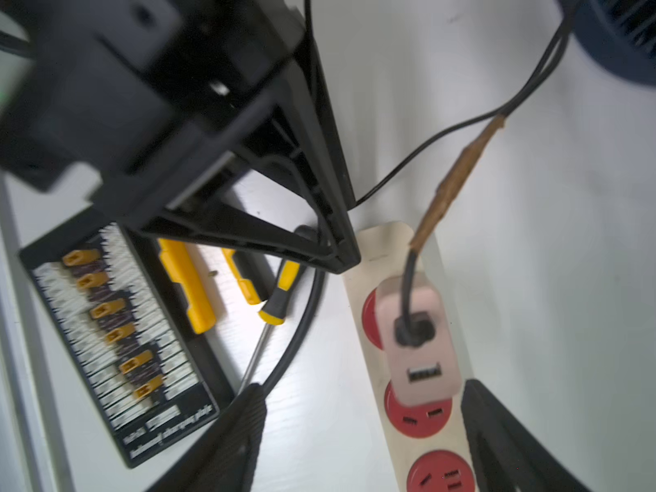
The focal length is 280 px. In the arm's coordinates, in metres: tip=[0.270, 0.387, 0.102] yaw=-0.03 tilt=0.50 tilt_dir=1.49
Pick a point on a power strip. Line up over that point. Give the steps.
Power strip: at (432, 458)
Going straight down, the gripper lands at: (359, 341)
Error right in the picture ≈ 0.041 m
Error up in the picture ≈ -0.060 m
Picture right, in the arm's axes = (cos(yaw), sin(yaw)) = (cos(-0.03), sin(-0.03)) = (1.000, -0.030)
Picture up, in the arm's axes = (-sin(yaw), cos(yaw)) = (0.030, 1.000)
Move = error right * picture right + error up * picture up = 0.041 * (1.000, -0.030) + (-0.060) * (0.030, 1.000) = (0.039, -0.061) m
Goal = tip + move = (0.270, 0.387) + (0.039, -0.061) = (0.309, 0.326) m
Distance to move = sqrt(0.039^2 + (-0.061)^2) = 0.072 m
Lined up already (within 0.02 m)? 0.072 >= 0.02, so no
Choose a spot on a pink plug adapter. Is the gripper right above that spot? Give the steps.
Pink plug adapter: at (424, 367)
Going straight down, the gripper lands at: (359, 341)
Error right in the picture ≈ 0.024 m
Error up in the picture ≈ 0.006 m, after correcting for the viewing angle (in raw pixels, the point is below the landing spot)
Picture right, in the arm's axes = (cos(yaw), sin(yaw)) = (cos(-0.03), sin(-0.03)) = (1.000, -0.030)
Picture up, in the arm's axes = (-sin(yaw), cos(yaw)) = (0.030, 1.000)
Move = error right * picture right + error up * picture up = 0.024 * (1.000, -0.030) + 0.006 * (0.030, 1.000) = (0.024, 0.005) m
Goal = tip + move = (0.270, 0.387) + (0.024, 0.005) = (0.294, 0.392) m
Distance to move = sqrt(0.024^2 + 0.005^2) = 0.025 m
Lined up (within 0.02 m)? 0.025 >= 0.02, so no
